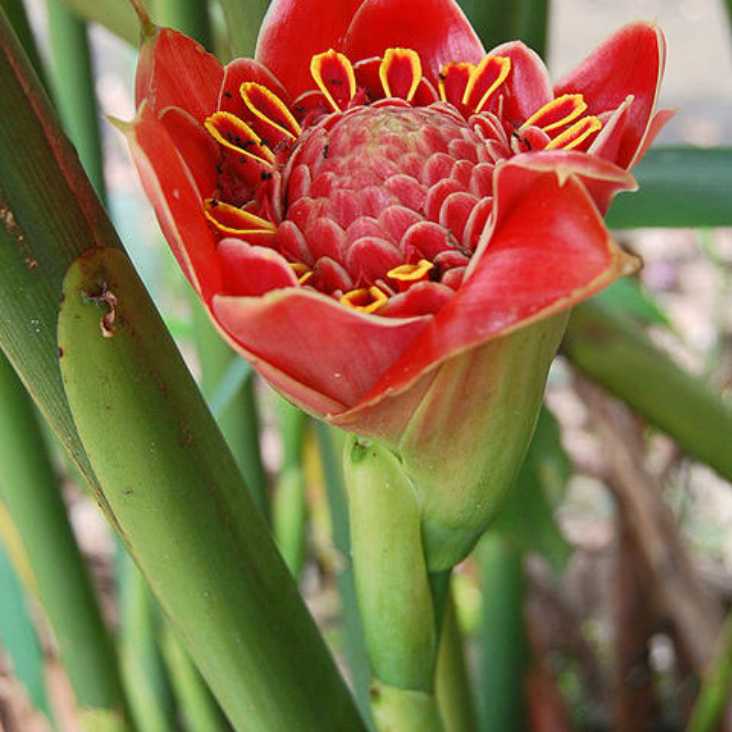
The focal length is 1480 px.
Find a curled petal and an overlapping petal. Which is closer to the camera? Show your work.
Curled petal: at (507, 281), depth ≈ 26.4 cm
Overlapping petal: at (622, 81), depth ≈ 31.8 cm
Compare the depths: 26.4 < 31.8
Answer: curled petal
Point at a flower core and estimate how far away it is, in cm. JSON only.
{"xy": [372, 177], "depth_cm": 29.7}
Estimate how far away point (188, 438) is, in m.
0.291
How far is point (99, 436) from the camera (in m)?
0.285
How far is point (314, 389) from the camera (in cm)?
28.3
